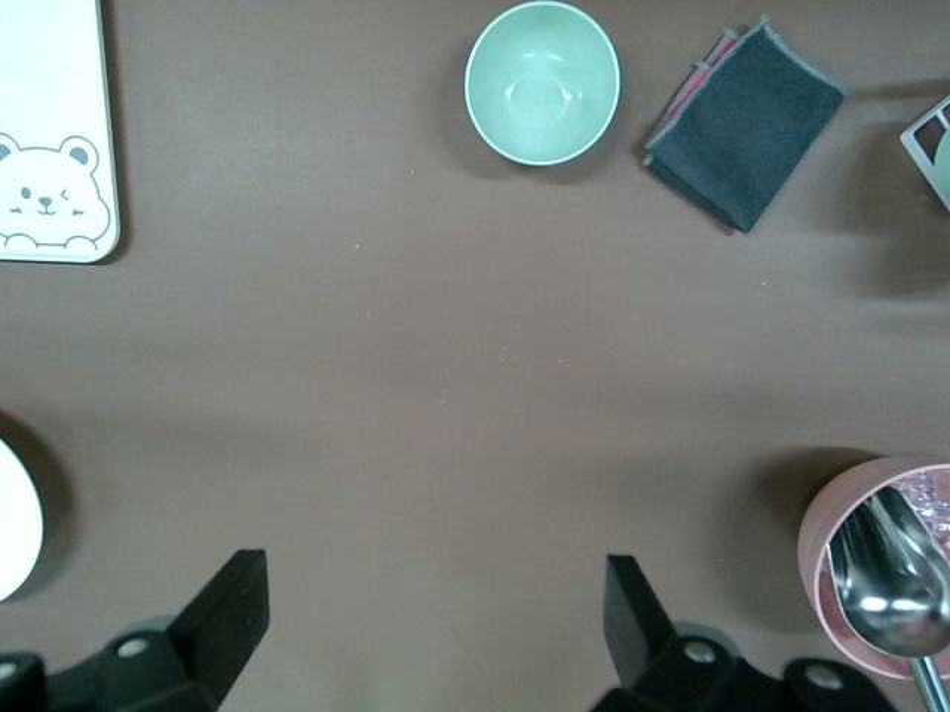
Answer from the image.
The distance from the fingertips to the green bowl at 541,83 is 17.4 in.
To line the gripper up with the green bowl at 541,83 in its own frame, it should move 2.6 in to the right and 10.0 in up.
